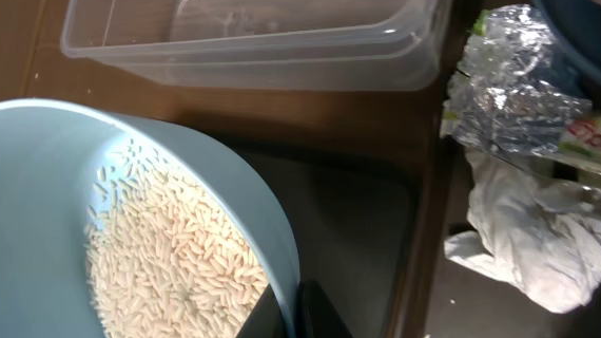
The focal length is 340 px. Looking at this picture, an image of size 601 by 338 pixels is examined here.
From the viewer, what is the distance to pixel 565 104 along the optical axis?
18.0cm

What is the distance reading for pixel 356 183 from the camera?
0.800ft

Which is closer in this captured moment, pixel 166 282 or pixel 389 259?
pixel 166 282

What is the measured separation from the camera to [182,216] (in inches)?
4.50

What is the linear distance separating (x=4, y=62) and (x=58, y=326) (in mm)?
605

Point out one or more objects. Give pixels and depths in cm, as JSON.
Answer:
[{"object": "bowl", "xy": [23, 228], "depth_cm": 11.4}]

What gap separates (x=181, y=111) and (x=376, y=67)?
0.739 feet

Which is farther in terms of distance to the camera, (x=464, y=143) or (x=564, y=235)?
(x=464, y=143)

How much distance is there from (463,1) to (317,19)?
0.11 m

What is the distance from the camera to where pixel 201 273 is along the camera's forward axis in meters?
0.11

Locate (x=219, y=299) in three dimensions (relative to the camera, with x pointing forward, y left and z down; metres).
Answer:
(0.110, 0.026, 0.043)

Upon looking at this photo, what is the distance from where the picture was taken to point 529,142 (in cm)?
17.5

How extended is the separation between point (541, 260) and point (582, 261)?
16 millimetres

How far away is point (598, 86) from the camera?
17.7 centimetres

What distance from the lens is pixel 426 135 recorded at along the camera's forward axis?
0.23 meters

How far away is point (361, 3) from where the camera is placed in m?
0.27

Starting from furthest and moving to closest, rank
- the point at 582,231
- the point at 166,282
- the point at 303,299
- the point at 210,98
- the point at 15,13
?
the point at 15,13
the point at 210,98
the point at 582,231
the point at 166,282
the point at 303,299

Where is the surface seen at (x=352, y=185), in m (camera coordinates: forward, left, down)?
(0.245, -0.037, 0.012)
